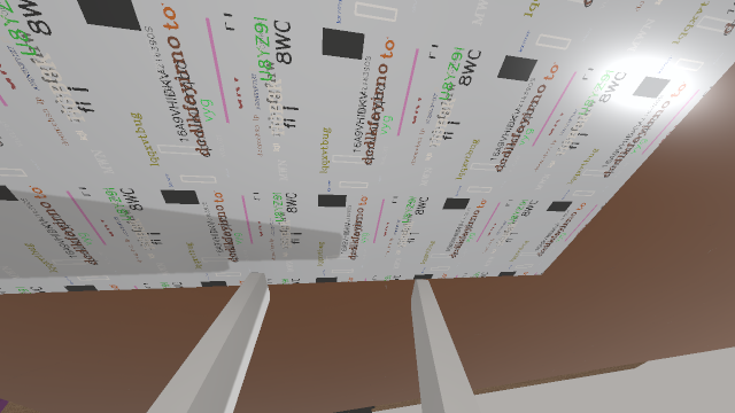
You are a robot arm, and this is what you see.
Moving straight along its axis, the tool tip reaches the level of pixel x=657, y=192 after 4 centimetres.
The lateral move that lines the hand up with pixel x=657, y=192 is 16 centimetres to the right.
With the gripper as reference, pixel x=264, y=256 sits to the left.
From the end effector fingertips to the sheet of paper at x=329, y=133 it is 7 centimetres.
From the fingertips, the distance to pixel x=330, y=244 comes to 2 centimetres.
